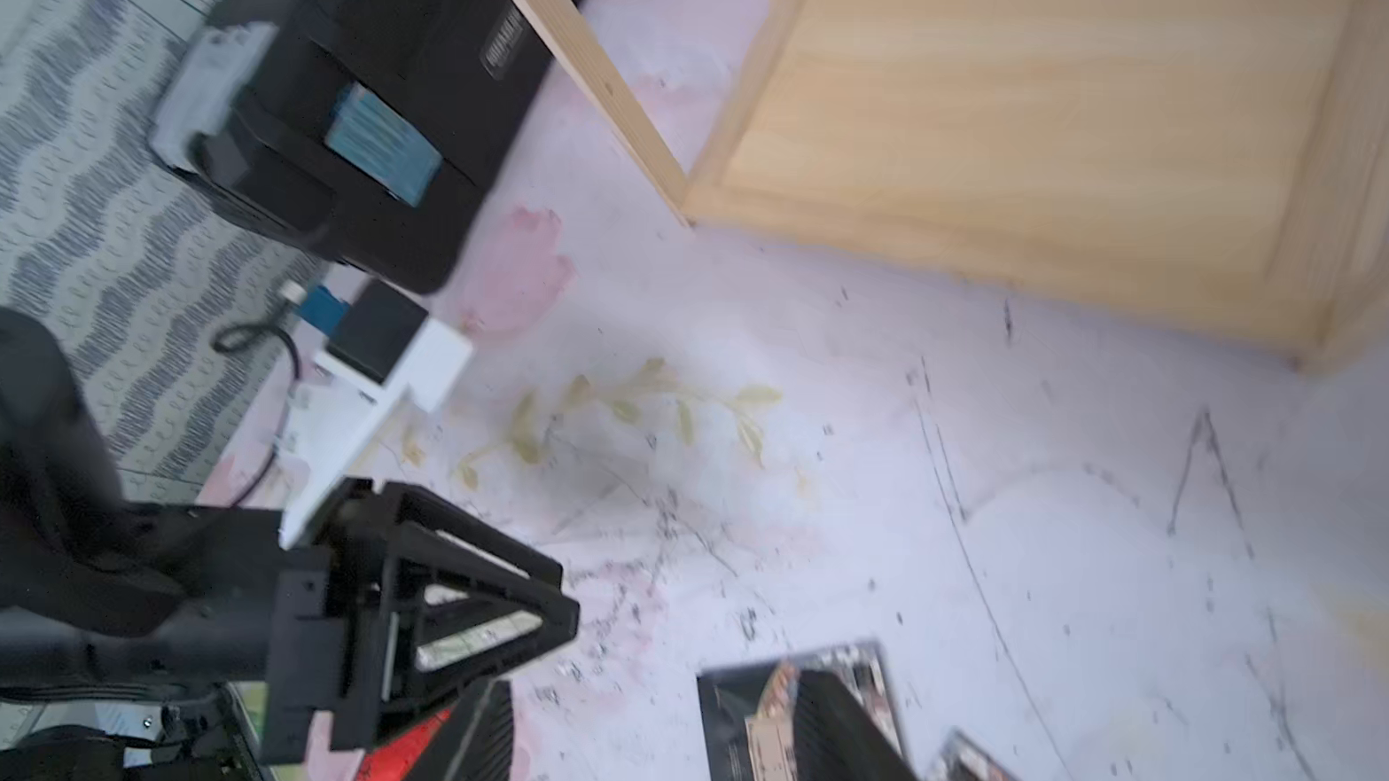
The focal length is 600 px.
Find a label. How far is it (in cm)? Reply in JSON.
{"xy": [374, 139], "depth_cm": 41.1}
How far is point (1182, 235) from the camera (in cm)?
24.5
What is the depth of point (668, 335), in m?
0.379
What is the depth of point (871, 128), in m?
0.333
